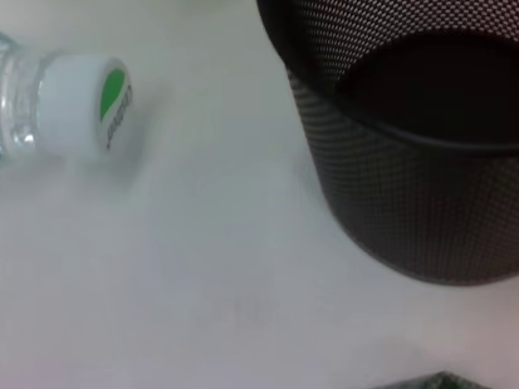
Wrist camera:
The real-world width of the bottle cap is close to 27 mm.
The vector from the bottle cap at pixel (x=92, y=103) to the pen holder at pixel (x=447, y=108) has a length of 108 mm.
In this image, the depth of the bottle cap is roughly 219 mm.
